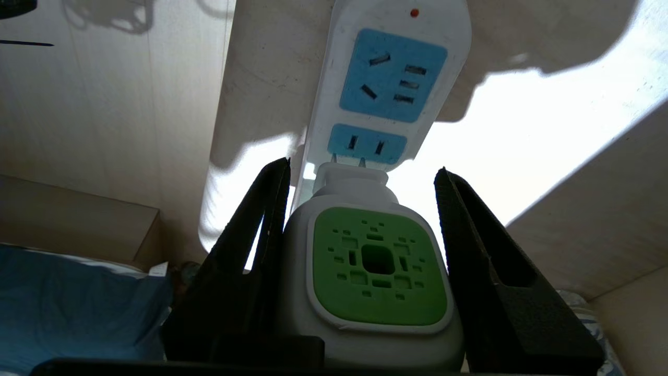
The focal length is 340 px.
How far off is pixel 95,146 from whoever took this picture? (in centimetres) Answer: 122.2 cm from the camera.
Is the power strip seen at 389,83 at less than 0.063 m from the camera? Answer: No.
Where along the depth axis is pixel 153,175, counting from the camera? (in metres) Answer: That's 1.314 m.
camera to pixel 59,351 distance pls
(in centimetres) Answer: The camera is 99.0 cm from pixel 59,351.
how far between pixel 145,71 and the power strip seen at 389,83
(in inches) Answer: roughly 43.9 in
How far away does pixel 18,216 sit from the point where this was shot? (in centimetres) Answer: I'd say 127.1 cm.
